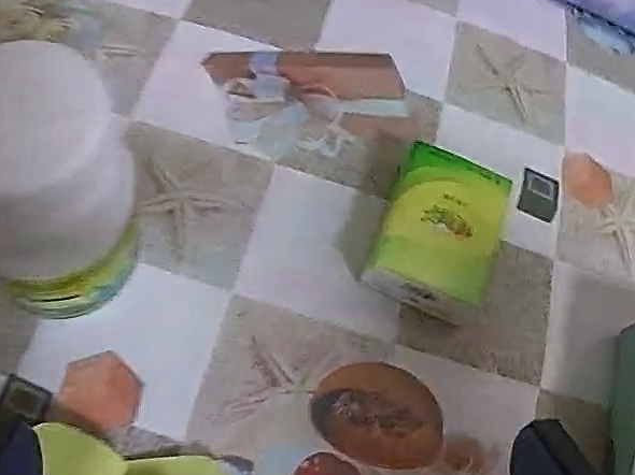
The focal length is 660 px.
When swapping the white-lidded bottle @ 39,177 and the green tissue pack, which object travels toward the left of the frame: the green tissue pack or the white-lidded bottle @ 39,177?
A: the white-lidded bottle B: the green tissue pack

B: the green tissue pack

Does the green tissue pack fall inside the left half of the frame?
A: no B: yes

A: no

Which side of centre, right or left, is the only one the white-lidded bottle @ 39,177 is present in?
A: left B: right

A: left

